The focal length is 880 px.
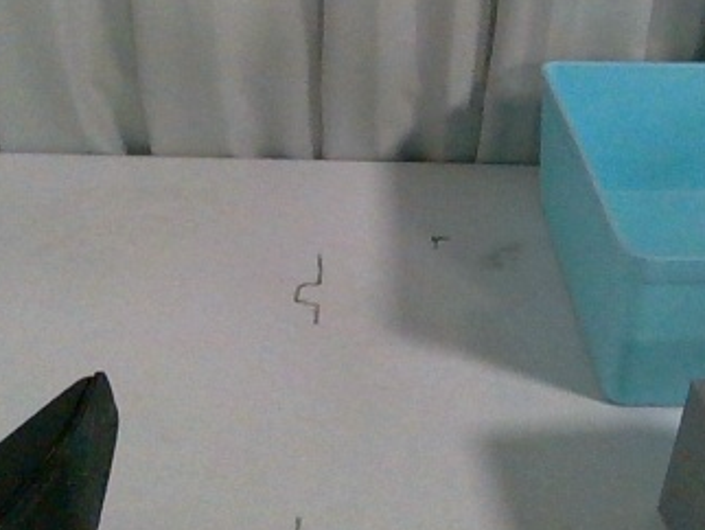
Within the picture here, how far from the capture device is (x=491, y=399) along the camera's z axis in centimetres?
46.7

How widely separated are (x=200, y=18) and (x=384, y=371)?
281 millimetres

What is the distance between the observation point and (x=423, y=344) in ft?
1.65

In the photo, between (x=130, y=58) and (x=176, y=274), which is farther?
(x=130, y=58)

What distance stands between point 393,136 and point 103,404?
0.58 m

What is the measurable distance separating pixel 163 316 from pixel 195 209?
0.378 ft

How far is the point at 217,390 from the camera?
1.553ft

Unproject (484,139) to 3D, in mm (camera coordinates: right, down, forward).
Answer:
(101, -96, 657)

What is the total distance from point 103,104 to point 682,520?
48.5cm

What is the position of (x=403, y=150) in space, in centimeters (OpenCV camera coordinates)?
(4.0, -9.0, 67.4)

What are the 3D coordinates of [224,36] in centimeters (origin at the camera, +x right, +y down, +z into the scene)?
(-9.0, -16.0, 60.5)

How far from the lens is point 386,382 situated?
0.48 metres

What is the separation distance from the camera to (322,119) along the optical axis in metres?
0.66

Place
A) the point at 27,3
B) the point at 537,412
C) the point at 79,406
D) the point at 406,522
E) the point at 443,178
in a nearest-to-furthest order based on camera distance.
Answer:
the point at 79,406 < the point at 406,522 < the point at 537,412 < the point at 27,3 < the point at 443,178

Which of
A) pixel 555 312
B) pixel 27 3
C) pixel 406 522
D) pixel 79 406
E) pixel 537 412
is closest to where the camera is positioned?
pixel 79 406

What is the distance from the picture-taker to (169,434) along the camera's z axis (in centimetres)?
44.8

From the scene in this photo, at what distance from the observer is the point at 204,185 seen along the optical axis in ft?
2.12

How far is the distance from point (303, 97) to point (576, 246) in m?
0.25

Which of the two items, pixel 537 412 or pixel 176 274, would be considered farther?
pixel 176 274

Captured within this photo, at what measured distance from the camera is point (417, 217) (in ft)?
2.00

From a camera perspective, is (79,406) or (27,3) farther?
(27,3)

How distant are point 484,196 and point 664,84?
0.15m

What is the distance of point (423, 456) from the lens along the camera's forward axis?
43.5cm
